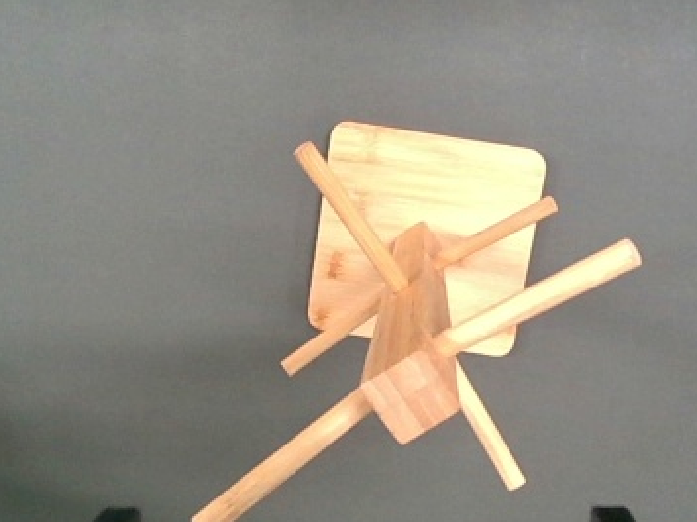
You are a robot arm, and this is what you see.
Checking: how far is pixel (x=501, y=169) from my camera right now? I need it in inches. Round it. 22 inches or so.
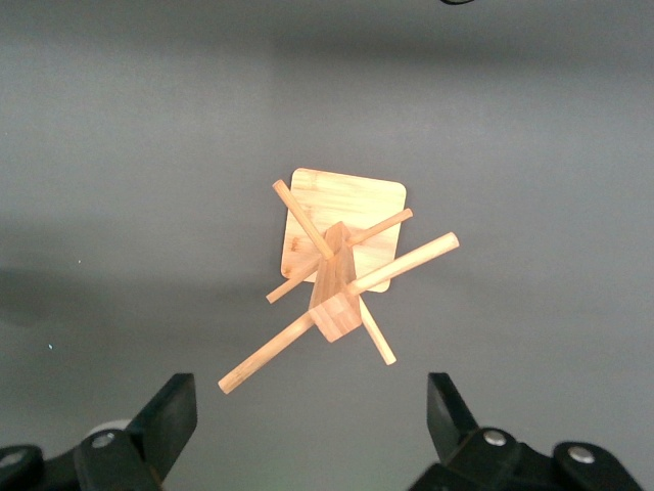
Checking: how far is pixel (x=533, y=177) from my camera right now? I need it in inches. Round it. 22 inches or so.
